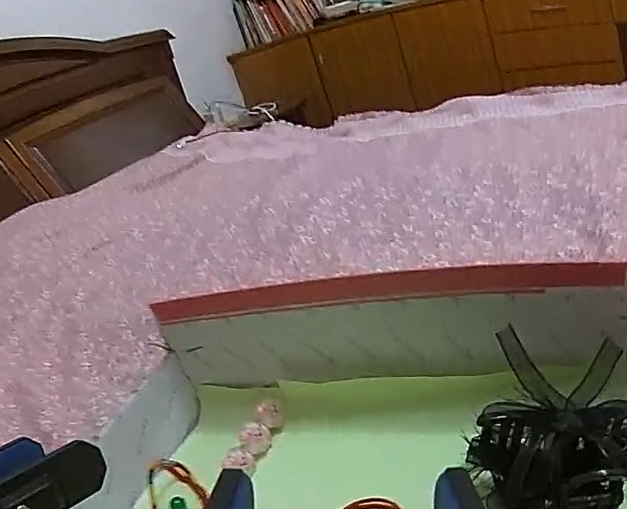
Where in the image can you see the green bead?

<175, 502>

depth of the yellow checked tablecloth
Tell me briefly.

I can't answer that: there isn't a yellow checked tablecloth in the photo.

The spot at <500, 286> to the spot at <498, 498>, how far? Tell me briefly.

The distance is about 9.7 centimetres.

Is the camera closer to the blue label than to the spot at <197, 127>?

I can't find the blue label in this picture.

